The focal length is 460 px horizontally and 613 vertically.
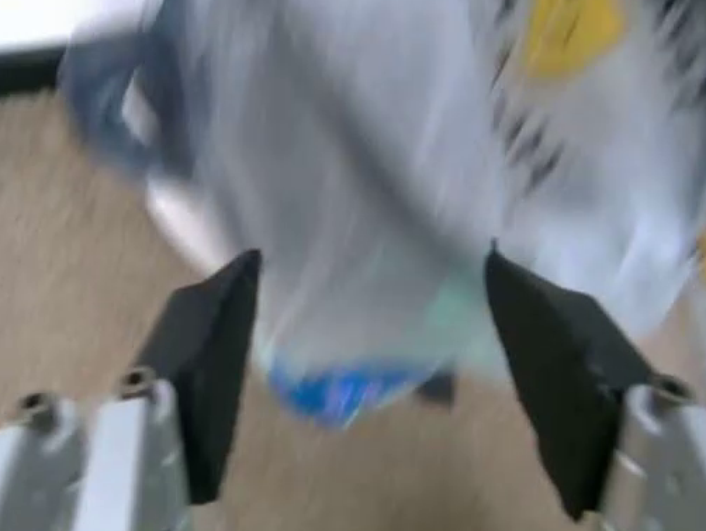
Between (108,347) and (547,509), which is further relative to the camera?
(547,509)

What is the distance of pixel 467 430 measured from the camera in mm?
571

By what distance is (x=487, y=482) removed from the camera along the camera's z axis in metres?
0.557

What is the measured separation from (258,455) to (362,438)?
0.120m

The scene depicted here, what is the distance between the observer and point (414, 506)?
1.707ft

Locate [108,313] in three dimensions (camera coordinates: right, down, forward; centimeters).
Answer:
(-26.4, 3.9, 48.0)

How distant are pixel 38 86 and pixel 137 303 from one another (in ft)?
0.775

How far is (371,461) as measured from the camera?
52.0 centimetres

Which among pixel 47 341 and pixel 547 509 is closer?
pixel 47 341

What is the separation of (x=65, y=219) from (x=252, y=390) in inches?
10.06

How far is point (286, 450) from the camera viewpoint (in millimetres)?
495

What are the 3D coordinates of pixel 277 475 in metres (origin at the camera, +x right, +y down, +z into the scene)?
(-0.081, 0.169, 0.483)

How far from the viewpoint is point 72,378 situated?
0.448 metres

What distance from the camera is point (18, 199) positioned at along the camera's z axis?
1.599 feet

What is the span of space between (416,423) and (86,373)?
0.370 m

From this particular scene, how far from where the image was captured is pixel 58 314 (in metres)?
0.463

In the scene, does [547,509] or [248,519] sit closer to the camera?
[248,519]

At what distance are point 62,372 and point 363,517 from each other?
33.6 centimetres

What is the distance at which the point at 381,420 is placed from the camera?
53.8cm

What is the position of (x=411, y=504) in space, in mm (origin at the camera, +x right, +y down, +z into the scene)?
(67, 205, 519)

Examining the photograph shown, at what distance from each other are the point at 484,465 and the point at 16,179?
59.9 cm
